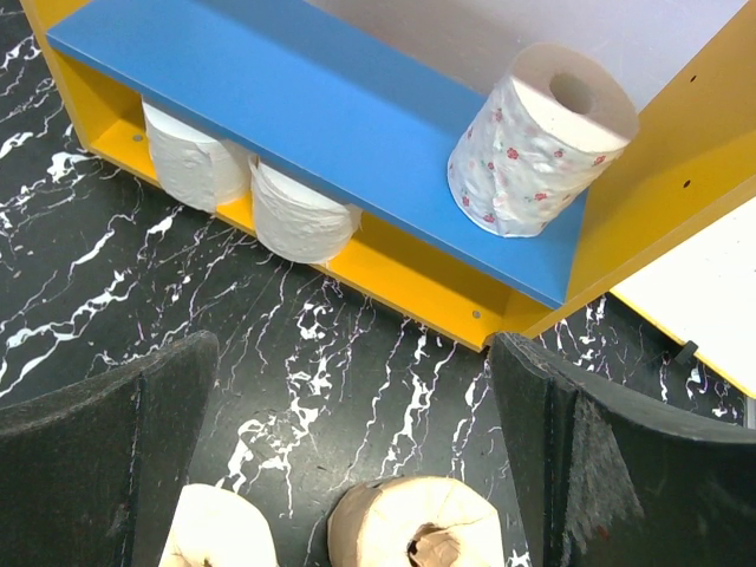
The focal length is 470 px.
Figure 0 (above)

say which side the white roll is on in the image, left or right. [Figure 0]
right
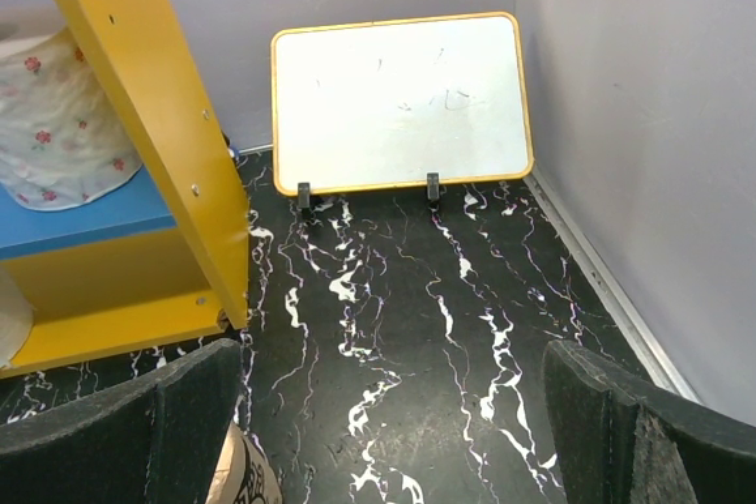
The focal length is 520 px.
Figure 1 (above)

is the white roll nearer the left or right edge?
left
